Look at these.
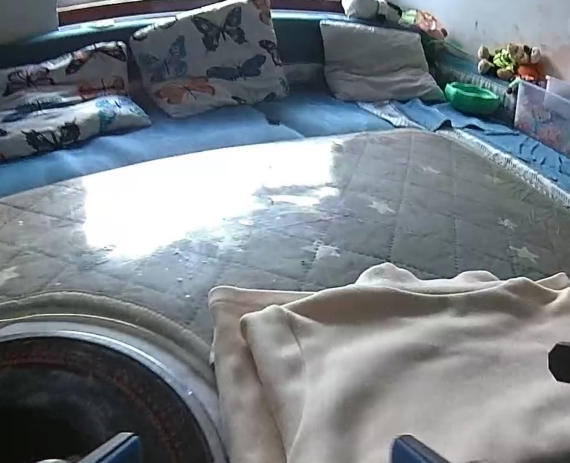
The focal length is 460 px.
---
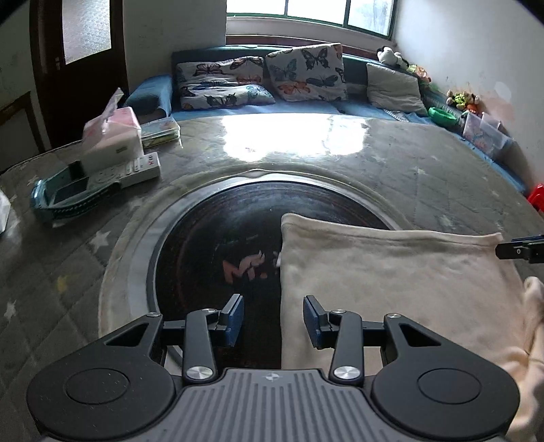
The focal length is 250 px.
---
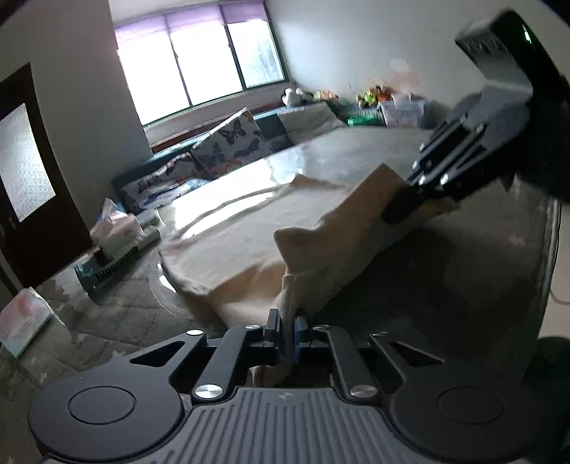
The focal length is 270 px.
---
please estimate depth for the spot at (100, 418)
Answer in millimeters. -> Depth: 41 mm.
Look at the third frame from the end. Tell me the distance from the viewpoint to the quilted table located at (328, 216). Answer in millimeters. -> Looks like 402 mm.
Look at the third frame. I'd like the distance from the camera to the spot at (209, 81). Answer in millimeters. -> Depth: 2577 mm.
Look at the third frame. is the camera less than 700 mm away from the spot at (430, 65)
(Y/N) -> N
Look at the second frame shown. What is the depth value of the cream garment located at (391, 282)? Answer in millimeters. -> Roughly 197 mm.
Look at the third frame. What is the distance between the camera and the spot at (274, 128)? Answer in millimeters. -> Somewhere near 2298 mm.
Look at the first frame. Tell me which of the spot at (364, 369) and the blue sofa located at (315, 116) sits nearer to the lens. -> The spot at (364, 369) sits closer.
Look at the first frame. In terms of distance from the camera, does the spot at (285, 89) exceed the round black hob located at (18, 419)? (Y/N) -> Y
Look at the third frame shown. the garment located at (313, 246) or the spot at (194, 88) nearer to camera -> The garment located at (313, 246) is nearer the lens.
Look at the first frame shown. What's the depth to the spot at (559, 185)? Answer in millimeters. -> Approximately 1435 mm.
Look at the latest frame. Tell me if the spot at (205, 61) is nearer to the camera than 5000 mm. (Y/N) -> Y
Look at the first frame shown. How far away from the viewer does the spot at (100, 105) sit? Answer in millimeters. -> 1515 mm from the camera.
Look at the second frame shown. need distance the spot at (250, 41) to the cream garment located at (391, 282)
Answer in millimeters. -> Looks like 2235 mm.
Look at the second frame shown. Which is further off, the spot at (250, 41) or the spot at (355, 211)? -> Probably the spot at (250, 41).
